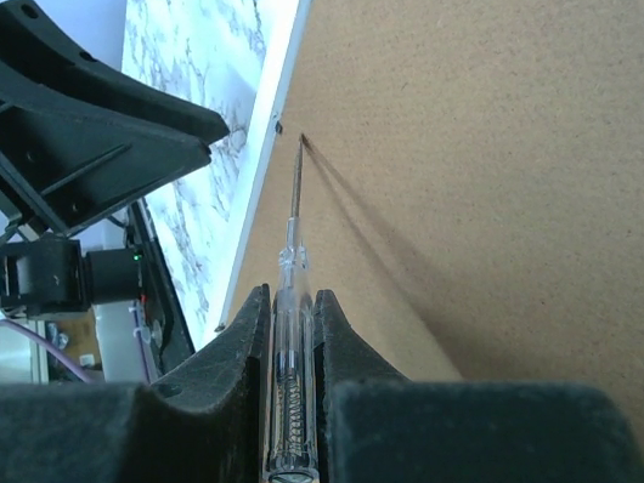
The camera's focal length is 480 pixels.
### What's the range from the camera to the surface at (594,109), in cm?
The surface at (594,109) sits about 10.0 centimetres away.

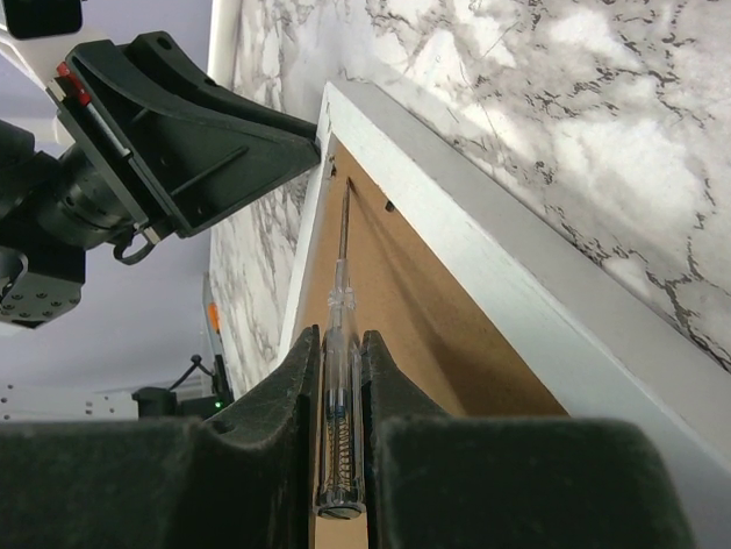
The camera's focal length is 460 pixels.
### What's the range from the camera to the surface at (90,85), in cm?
The surface at (90,85) sits about 21.3 centimetres away.

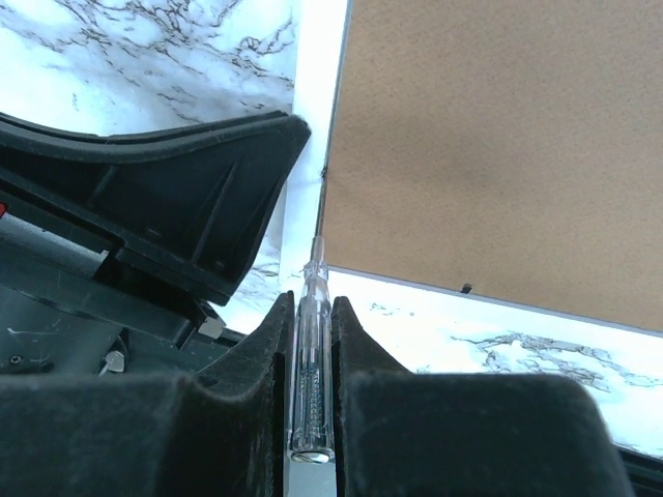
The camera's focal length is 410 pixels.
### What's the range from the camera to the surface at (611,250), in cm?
The surface at (611,250) sits about 20.4 centimetres away.

